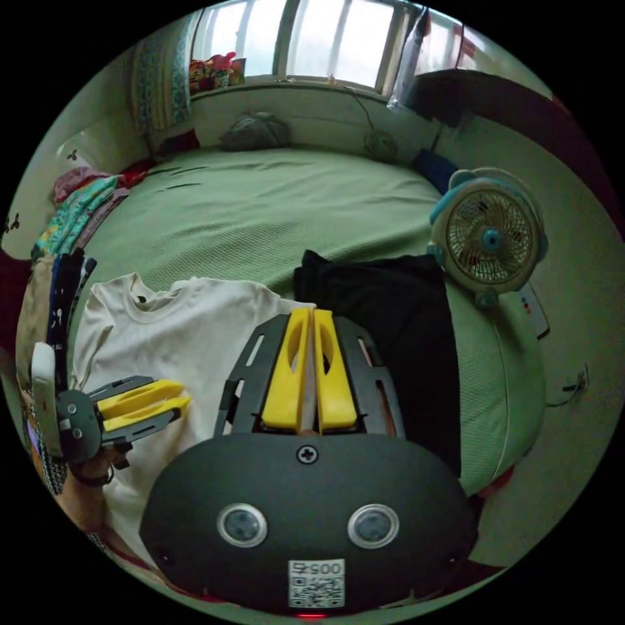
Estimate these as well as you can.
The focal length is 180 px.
Tell me which of the surface at (x=439, y=258) and the surface at (x=159, y=314) is more distant from the lens.
Of the surface at (x=439, y=258) and the surface at (x=159, y=314), the camera is farther from the surface at (x=439, y=258).
Check: the surface at (x=222, y=373) nearer than 6 inches to camera? Return a boolean.
False
Are the camera and the surface at (x=391, y=442) more than 0.97 inches apart? Return a boolean.
True
Now find how far the surface at (x=391, y=442) is from the surface at (x=159, y=314). A rough figure will do.
The surface at (x=391, y=442) lies at a distance from the surface at (x=159, y=314) of about 14 inches.
Is the surface at (x=198, y=394) located more distant from the camera compared to the surface at (x=433, y=286)? Return a boolean.
False
How far does the camera sit from the surface at (x=436, y=198)? A rough figure will do.
Seen from the camera, the surface at (x=436, y=198) lies at a depth of 26 inches.
How far off is the surface at (x=198, y=394) from the surface at (x=436, y=198)? A rough figure will do.
The real-world distance between the surface at (x=436, y=198) and the surface at (x=198, y=394) is approximately 44 inches.
